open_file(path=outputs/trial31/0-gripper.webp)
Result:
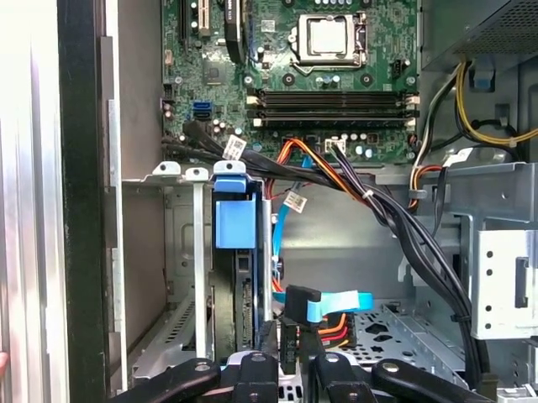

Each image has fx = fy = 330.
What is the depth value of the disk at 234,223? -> 183 millimetres
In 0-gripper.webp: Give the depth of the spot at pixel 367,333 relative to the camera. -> 286 millimetres
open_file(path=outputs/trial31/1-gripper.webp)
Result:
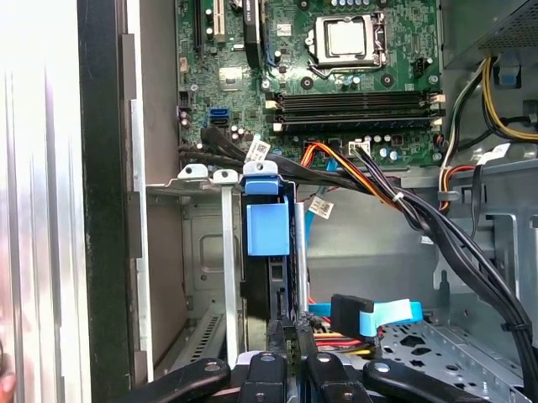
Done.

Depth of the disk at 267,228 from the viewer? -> 169 millimetres
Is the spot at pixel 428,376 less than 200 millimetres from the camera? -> yes
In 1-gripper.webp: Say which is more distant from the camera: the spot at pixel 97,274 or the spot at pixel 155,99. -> the spot at pixel 155,99
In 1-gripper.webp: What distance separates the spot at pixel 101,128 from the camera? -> 151 millimetres
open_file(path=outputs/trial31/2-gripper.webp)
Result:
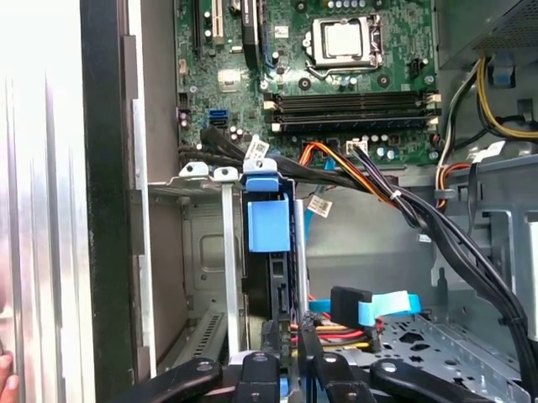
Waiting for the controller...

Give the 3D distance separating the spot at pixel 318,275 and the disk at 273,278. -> 162 millimetres
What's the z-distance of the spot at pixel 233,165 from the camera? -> 255 millimetres
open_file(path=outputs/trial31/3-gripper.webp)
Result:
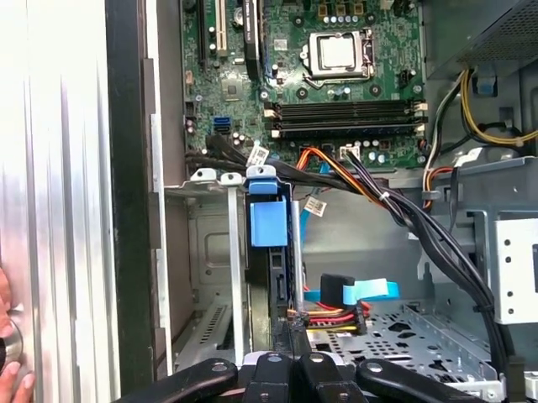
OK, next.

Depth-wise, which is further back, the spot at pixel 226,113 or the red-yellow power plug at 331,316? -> the spot at pixel 226,113
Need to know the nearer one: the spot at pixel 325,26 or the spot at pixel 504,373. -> the spot at pixel 504,373
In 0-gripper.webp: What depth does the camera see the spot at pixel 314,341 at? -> 137 millimetres
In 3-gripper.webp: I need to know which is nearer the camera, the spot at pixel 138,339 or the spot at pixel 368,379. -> the spot at pixel 368,379
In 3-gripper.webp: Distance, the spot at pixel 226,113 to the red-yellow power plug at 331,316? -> 228 millimetres
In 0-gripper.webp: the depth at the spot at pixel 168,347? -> 223 millimetres
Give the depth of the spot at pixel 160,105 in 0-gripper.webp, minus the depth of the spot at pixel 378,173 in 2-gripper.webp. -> 43 millimetres
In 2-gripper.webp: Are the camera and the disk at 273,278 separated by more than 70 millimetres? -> yes
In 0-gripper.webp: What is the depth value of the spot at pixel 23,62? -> 330 millimetres
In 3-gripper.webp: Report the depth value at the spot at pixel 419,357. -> 244 millimetres
